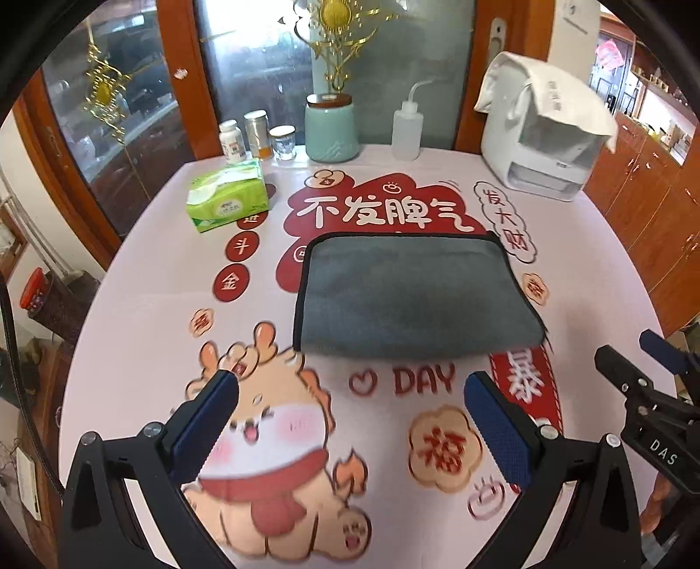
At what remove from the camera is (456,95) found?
46.3 centimetres

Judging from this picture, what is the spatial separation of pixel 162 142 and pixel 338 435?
1882 mm

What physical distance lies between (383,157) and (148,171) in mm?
1448

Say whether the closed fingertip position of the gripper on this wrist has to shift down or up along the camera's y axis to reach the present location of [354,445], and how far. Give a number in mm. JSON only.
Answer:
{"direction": "down", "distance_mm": 110}

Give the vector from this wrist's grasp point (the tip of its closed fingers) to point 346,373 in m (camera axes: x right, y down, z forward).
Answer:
(-0.001, 0.046, 0.144)

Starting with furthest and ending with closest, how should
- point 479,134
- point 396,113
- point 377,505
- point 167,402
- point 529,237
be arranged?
1. point 479,134
2. point 396,113
3. point 529,237
4. point 167,402
5. point 377,505

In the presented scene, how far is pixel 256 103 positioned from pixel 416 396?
663 mm

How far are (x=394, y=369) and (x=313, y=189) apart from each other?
34.0cm

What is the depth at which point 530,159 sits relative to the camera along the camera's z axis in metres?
0.381

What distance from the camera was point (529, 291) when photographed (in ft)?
1.075

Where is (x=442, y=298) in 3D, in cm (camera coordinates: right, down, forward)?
(11.3, 0.2, 30.9)

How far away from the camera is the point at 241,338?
0.298m

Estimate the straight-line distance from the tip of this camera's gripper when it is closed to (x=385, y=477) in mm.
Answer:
165

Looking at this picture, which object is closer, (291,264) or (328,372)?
(328,372)

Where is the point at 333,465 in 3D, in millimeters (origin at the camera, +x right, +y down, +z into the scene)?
(-14, 162, 223)

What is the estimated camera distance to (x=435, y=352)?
0.271m

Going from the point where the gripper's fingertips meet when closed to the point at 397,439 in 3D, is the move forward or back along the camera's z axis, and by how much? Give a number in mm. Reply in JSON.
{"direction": "forward", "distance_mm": 105}

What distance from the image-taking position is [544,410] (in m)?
0.236

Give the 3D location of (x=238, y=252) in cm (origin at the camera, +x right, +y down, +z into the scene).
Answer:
(-16.2, -6.5, 37.3)

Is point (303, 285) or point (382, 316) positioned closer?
point (382, 316)

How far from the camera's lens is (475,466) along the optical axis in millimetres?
213

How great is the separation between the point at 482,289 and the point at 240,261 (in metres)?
0.331

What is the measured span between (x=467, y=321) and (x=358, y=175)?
341 mm

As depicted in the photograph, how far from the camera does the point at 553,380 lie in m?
0.254

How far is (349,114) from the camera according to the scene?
423 millimetres

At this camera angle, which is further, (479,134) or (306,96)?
(479,134)

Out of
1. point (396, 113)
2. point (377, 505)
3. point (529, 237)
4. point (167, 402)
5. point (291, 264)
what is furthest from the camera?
point (396, 113)
